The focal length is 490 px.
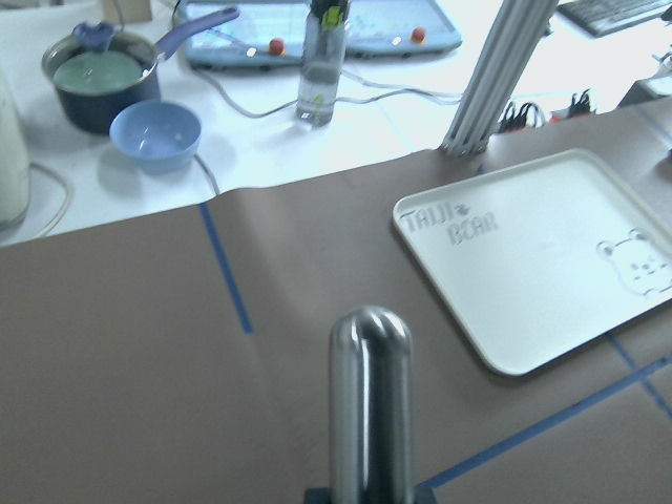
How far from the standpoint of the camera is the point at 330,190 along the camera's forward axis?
0.693 meters

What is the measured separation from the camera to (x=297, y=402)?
1.623ft

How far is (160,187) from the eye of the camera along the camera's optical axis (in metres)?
0.761

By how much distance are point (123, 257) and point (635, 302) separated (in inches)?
26.09

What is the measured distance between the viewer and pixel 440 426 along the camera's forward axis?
1.655 feet

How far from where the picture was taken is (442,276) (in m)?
0.629

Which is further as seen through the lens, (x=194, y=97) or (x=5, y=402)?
(x=194, y=97)

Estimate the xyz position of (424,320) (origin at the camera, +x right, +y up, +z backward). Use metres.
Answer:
(0.105, -0.079, -0.584)

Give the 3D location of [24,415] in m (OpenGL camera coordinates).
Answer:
(-0.287, -0.148, -0.448)

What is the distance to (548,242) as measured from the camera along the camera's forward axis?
0.701 metres

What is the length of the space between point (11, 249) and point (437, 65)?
3.139 ft

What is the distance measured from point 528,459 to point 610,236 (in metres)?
0.395

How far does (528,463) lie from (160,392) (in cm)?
37.7

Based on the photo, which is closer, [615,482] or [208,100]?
[615,482]

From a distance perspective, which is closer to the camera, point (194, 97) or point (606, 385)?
point (606, 385)

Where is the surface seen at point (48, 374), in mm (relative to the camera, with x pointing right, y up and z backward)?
(-280, -117, -475)

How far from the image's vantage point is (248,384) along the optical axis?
0.500 metres

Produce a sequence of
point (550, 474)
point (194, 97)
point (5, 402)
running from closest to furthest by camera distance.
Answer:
point (5, 402) → point (550, 474) → point (194, 97)

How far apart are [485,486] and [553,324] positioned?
23.5 cm

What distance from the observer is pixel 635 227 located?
75.4cm

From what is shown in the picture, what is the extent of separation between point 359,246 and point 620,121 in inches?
25.13

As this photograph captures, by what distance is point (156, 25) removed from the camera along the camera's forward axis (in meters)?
0.988

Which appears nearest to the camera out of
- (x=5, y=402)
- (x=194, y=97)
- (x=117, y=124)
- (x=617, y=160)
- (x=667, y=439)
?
(x=5, y=402)
